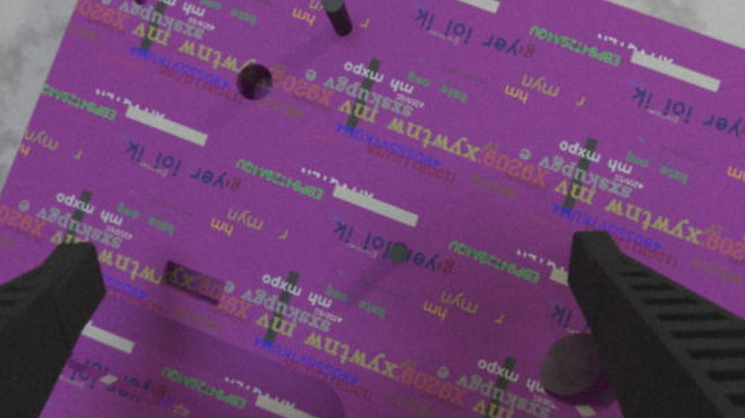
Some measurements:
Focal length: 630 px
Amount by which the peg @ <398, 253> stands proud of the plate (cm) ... 1 centimeter
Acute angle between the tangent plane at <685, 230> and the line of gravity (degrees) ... 90°
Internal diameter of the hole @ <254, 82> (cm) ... 1 centimeter
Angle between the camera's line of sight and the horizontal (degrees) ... 85°
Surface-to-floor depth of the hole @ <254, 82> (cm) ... 2 centimeters
